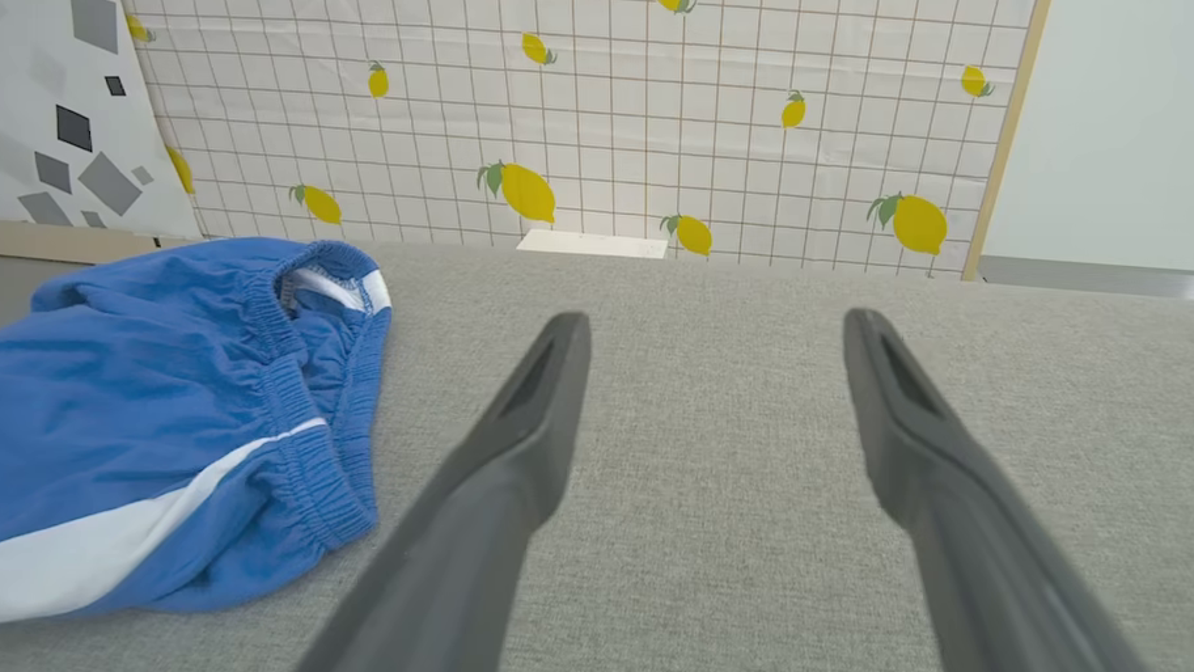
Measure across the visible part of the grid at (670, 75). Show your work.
True size: about 124.8 cm
Edge pixels: (142, 44), (1009, 95)
Size in the image = sqrt((1009 - 142)^2 + (95 - 44)^2) = 868 px
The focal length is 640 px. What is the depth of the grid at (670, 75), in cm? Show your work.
Depth = focal length * true size / size in the image = 640 * 124.8 / 868 = 92.0 cm
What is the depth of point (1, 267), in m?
1.141
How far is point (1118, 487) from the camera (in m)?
0.271
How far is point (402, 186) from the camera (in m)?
0.996
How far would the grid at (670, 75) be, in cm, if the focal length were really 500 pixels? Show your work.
Depth = focal length * true size / size in the image = 500 * 124.8 / 868 = 71.9 cm
